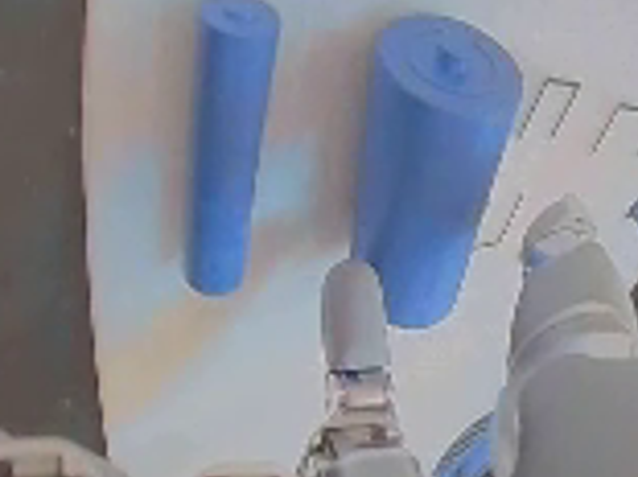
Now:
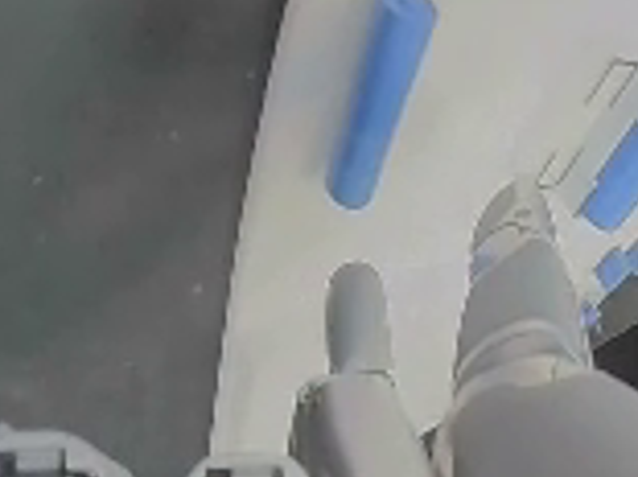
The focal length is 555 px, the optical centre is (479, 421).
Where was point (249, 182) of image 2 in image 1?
[91, 270]
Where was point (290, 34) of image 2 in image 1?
[99, 74]
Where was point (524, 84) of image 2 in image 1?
hidden
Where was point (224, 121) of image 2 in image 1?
[45, 196]
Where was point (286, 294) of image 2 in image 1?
[175, 400]
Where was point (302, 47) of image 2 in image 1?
[118, 88]
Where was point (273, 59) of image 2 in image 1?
[88, 110]
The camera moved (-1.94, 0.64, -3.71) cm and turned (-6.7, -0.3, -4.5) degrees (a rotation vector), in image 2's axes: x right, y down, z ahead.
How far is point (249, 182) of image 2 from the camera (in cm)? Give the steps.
In image 1: (91, 270)
Lens distortion: too large to triangulate
Estimated depth ≈ 13.5 cm
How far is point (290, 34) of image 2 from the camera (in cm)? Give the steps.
In image 1: (99, 74)
Lens distortion: too large to triangulate
Estimated depth ≈ 10.6 cm
